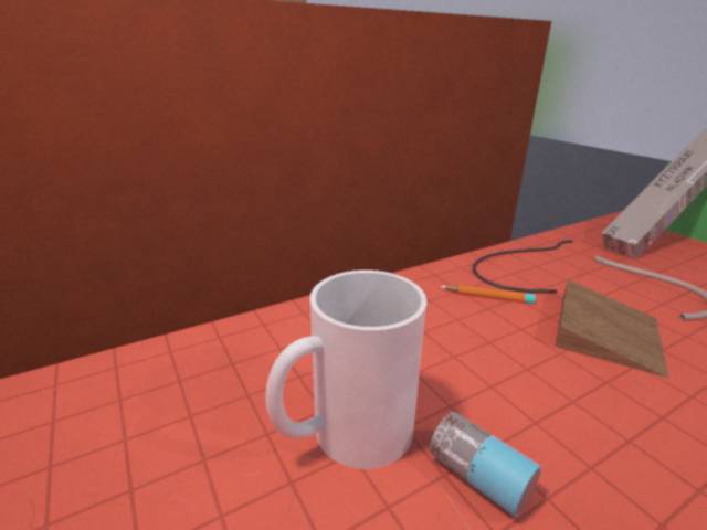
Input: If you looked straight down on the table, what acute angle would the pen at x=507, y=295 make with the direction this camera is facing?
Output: 75 deg
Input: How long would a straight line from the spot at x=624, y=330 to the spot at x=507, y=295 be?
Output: 12 centimeters
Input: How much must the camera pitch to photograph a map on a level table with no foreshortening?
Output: 64 deg
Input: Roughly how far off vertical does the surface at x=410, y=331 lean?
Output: 0 deg
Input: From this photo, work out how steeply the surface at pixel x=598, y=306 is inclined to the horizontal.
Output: 15 deg
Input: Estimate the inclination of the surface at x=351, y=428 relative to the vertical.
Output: 0 deg
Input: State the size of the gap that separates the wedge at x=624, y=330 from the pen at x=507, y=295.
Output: 3 centimeters
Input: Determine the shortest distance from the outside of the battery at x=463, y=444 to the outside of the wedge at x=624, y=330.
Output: 16 centimeters
